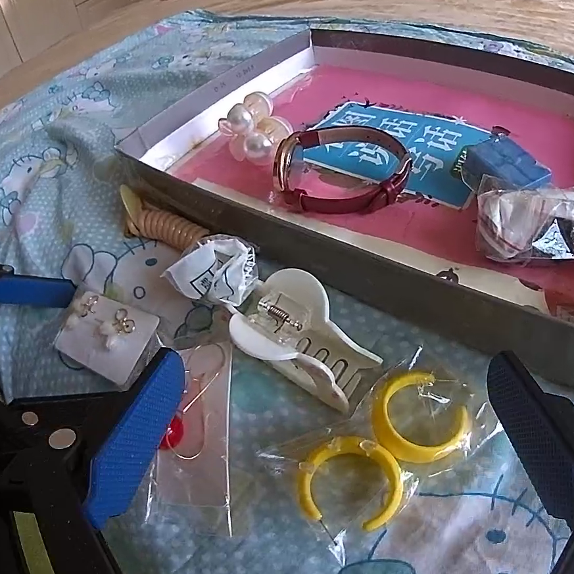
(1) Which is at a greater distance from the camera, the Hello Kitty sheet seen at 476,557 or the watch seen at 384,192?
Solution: the watch
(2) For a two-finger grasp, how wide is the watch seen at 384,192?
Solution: about 0.071 m
